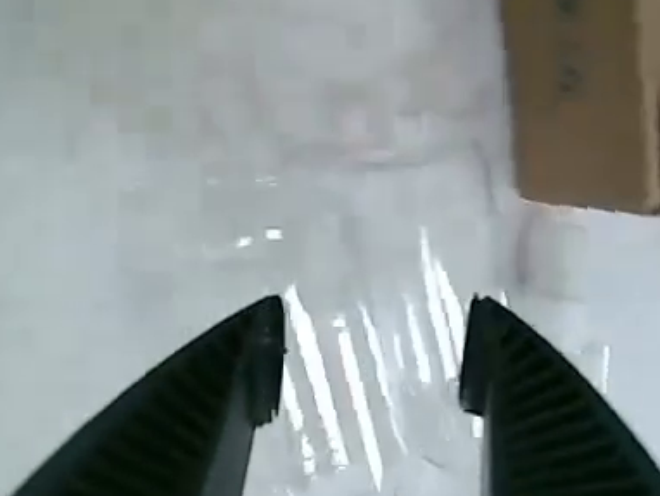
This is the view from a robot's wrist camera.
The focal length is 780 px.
> Determine whether the surface at (x=234, y=45) or the surface at (x=398, y=360) is closer to the camera.
surface at (x=234, y=45)
> distance camera the surface at (x=330, y=89)
Give it in millimetres. Just the number.
224
> Which has the larger depth value, the surface at (x=104, y=424) or the surface at (x=405, y=171)?
surface at (x=405, y=171)
> Between the surface at (x=104, y=424) and the surface at (x=330, y=89), what's the distance? Give it in millimetres. Just the number.
143
> Quick one: depth of the surface at (x=363, y=432)? Give it in millimetres. Just the number.
238
> Not the pixel distance, the real one: how far is the surface at (x=491, y=362) from the surface at (x=363, y=432)? Give it in millimetres. Just the number.
126
